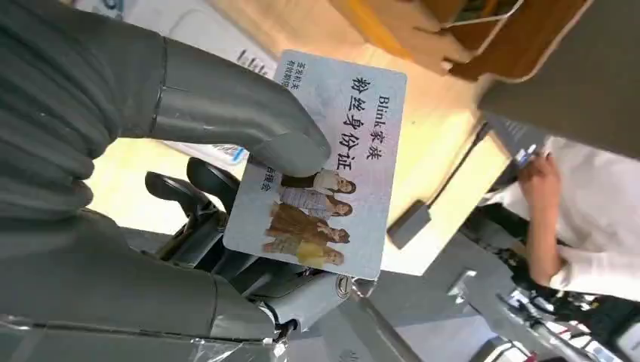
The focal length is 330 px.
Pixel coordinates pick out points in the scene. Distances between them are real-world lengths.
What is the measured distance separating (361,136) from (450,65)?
11.9 cm

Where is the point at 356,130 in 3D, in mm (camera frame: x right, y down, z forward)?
(14, -21, 127)

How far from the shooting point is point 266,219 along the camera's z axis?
0.118 meters

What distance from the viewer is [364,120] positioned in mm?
128

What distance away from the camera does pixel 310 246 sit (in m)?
0.117

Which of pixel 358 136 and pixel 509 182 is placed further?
pixel 509 182

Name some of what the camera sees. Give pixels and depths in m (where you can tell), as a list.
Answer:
- pale blue card (336, 151): 0.124 m
- dark box (410, 222)

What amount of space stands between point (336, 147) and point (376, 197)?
0.024 m

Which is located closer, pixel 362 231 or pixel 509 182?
pixel 362 231

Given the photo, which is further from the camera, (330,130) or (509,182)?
(509,182)

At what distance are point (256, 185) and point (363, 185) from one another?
40 millimetres

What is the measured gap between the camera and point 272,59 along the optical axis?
21.0 centimetres

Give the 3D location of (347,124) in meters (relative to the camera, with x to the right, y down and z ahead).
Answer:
(0.010, -0.023, 0.127)

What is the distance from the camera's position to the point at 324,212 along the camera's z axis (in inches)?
4.72

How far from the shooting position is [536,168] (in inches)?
22.51

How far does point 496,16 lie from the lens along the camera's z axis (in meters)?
0.146

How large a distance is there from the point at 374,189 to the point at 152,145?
161 mm

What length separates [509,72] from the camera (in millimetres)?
185
